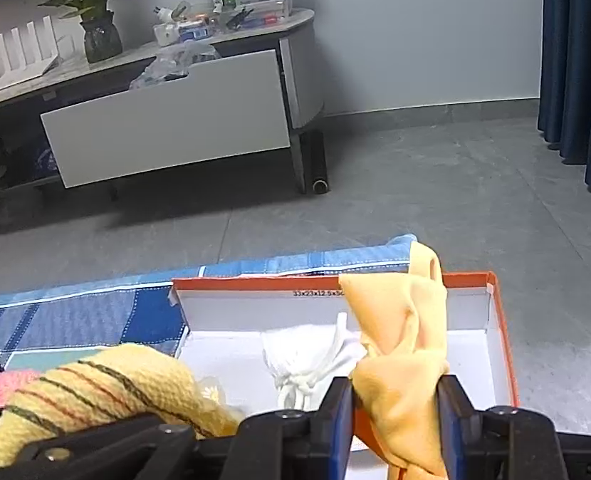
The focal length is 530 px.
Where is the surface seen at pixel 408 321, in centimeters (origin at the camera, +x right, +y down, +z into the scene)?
(3.1, 2.3, 14.6)

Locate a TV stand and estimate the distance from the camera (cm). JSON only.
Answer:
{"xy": [160, 120], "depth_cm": 118.2}

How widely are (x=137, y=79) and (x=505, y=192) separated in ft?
3.093

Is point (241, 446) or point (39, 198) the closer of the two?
point (241, 446)

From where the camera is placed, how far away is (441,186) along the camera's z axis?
1329mm

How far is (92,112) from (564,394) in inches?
44.79

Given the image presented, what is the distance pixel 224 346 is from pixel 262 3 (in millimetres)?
1162

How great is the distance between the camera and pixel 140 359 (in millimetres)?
155

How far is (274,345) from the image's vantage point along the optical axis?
1.036 feet

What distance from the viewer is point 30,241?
149.1cm

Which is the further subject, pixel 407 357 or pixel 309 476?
pixel 407 357

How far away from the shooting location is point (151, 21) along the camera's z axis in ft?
4.809

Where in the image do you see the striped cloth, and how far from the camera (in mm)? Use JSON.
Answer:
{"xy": [103, 390], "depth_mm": 141}

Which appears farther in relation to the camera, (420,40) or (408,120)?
(408,120)

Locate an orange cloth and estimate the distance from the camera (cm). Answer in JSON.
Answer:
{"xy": [406, 355], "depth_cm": 13.9}

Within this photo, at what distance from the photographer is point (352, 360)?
28.6cm

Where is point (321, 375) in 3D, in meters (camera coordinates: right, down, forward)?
(0.013, 0.075, 0.288)

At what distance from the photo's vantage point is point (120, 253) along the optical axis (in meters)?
1.337

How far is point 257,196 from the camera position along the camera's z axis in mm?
1443

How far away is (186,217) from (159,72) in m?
0.406
